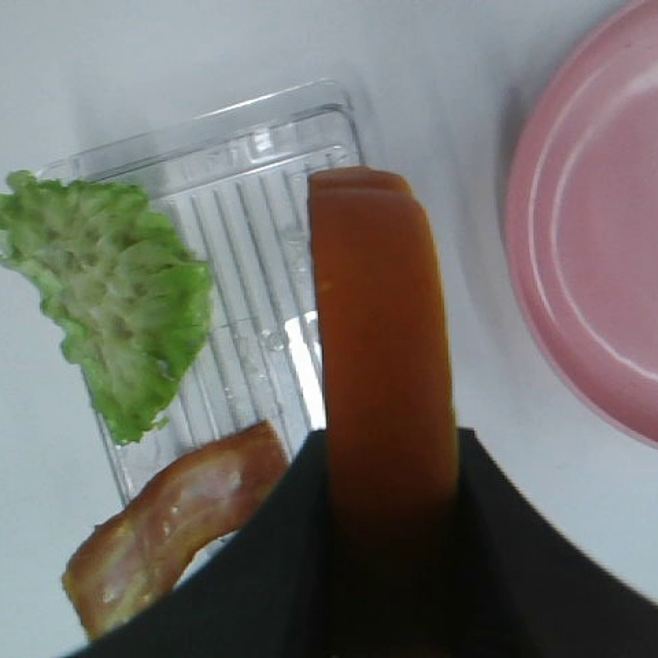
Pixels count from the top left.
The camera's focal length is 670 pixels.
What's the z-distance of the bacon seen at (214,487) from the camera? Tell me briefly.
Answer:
Somewhere near 0.318 m.
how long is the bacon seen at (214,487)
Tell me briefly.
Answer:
close to 0.107 m
